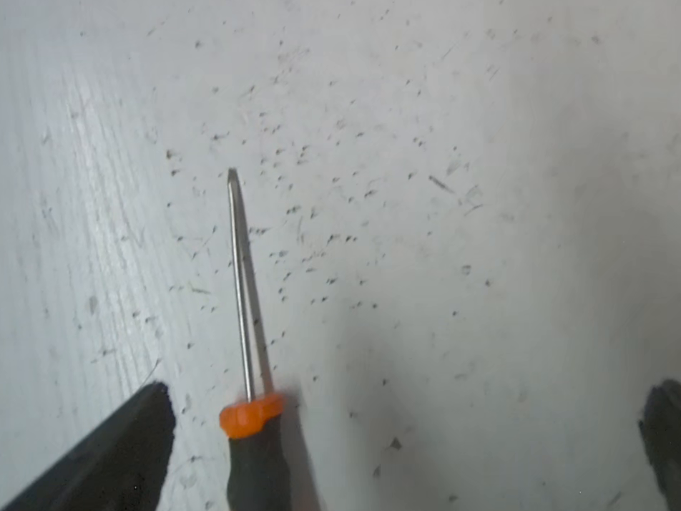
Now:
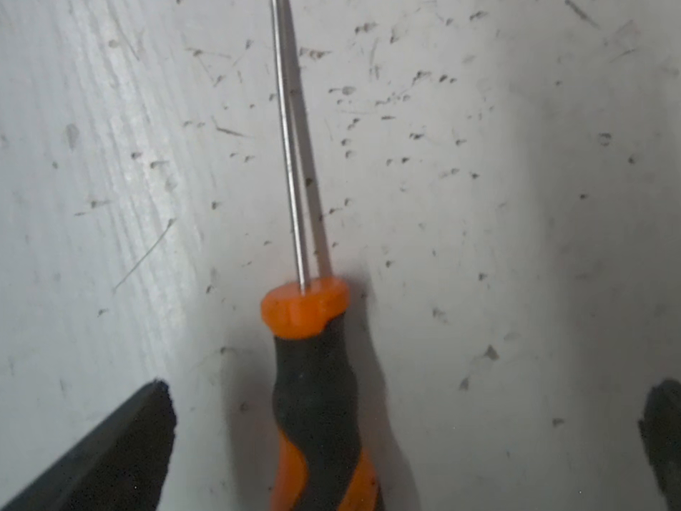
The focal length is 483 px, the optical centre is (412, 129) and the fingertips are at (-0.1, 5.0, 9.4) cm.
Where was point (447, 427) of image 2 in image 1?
[364, 509]
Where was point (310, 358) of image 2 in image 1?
[253, 451]
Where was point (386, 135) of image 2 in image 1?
[310, 282]
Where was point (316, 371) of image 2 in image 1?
[257, 460]
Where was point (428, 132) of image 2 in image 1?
[339, 277]
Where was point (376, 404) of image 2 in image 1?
[307, 492]
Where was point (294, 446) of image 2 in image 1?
out of view
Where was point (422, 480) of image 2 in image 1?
out of view
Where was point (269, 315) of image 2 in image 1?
[224, 422]
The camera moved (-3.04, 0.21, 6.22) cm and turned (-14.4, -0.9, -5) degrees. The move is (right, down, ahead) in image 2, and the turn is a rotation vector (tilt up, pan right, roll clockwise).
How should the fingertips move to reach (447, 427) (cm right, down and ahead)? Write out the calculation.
Match in image 1: (364, 509)
Lens distortion: small
Corrected for the turn = (364, 509) rotated by (14.4, 0.9, 5) degrees = (354, 337)
Disparity in x = 354 - 447 = -93 px
Pixels from centre = 354 - 412 = -58 px
Depth = (focal length * move right - pixels from centre * move ahead) / disparity = (483 * (-3.04) - (-58) * 6.22) / (-93) = (-1468.32 - (-360.76)) / (-93) = -1107.56 / (-93) = 11.9 cm
Right of the camera ≈ 0.9 cm
Down from the camera ≈ 6.9 cm
From the fingertips = (right, down, depth) - fingertips = (0.9, 6.9, 11.9) - (-0.1, 5.0, 9.4) = (1.0, 1.9, 2.5) cm
Between the fingers? no
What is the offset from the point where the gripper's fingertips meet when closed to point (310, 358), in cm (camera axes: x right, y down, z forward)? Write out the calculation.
Match in image 1: (253, 451)
Lens distortion: small, but non-square pixels can throw off triangulation
Depth ≈ 10.2 cm
Right of the camera ≈ -2.2 cm
Down from the camera ≈ 4.5 cm
From the fingertips = (right, down, depth) - fingertips = (-2.2, 4.5, 10.2) - (-0.1, 5.0, 9.4) = (-2.1, -0.5, 0.8) cm
Between the fingers? maybe
